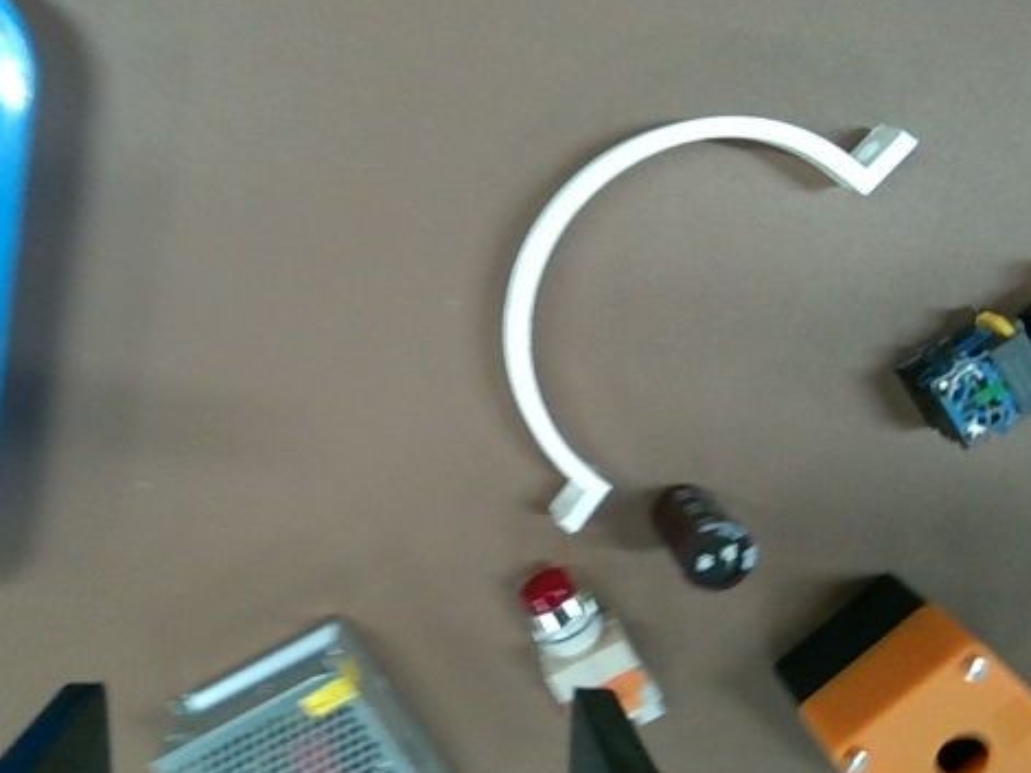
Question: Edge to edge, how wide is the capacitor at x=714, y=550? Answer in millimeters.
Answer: 27 millimetres or so.

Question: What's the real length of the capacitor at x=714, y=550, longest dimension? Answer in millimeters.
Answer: That's around 51 millimetres.

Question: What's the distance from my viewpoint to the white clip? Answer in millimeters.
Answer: Maybe 313 millimetres.

